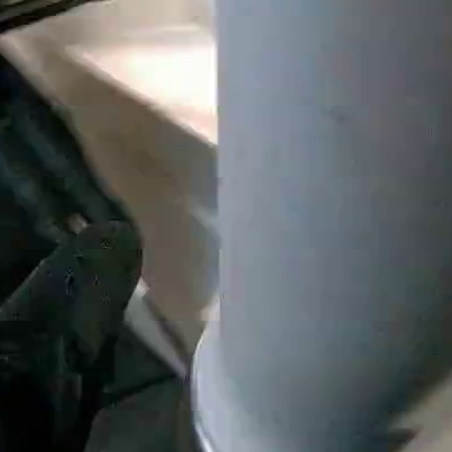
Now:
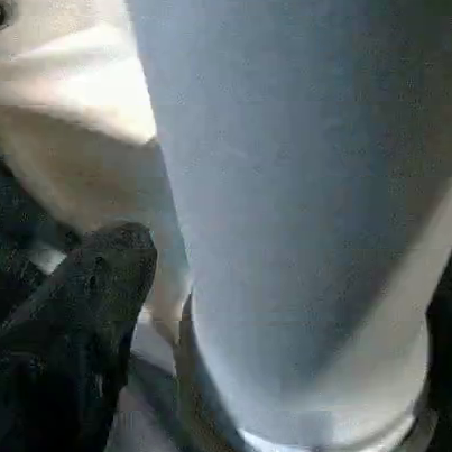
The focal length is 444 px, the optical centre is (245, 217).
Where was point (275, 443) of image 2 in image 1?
out of view
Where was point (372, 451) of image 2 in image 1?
out of view
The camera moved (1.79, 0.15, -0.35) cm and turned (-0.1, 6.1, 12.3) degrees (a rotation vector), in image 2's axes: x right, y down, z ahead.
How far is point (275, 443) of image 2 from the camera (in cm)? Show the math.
In image 1: out of view, so can't triangulate
Depth ≈ 8.4 cm
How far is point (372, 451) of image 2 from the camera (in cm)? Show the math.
In image 1: out of view, so can't triangulate
Depth ≈ 8.3 cm
